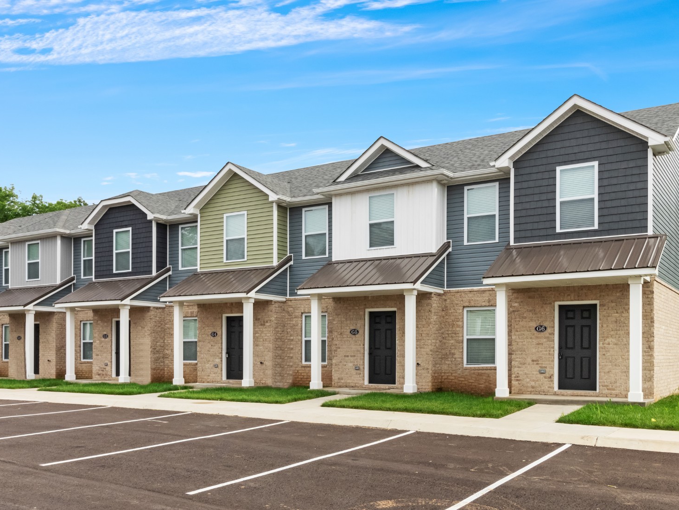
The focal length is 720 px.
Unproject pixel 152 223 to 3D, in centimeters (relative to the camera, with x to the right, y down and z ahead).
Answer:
(-683, -113, 2617)

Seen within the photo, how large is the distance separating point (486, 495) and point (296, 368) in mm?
14762

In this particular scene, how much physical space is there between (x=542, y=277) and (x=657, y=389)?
385 centimetres

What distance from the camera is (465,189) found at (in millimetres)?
20030

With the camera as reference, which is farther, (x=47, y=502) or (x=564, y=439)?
(x=564, y=439)

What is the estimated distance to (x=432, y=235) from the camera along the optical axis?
19.9m

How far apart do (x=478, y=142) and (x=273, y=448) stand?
13726mm

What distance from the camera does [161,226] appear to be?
26341mm

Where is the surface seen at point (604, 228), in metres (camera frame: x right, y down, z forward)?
(6.30, -0.63, 17.21)

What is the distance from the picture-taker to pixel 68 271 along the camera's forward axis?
2977 centimetres

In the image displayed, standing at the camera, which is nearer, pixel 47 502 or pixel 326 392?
pixel 47 502

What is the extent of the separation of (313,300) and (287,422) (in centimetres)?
602

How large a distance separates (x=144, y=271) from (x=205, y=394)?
787 cm

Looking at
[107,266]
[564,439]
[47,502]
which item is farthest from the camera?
[107,266]

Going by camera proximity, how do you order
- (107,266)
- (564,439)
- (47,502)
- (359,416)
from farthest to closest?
(107,266)
(359,416)
(564,439)
(47,502)

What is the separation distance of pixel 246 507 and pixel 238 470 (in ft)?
6.77

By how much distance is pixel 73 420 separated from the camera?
610 inches

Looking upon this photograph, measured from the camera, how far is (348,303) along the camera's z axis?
828 inches

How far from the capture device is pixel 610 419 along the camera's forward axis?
13.3 m

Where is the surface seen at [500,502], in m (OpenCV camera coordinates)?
(1.77, 2.72, 7.93)

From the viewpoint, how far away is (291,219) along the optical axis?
2354 centimetres

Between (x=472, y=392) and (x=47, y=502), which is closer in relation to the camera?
(x=47, y=502)

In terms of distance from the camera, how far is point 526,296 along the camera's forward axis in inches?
707
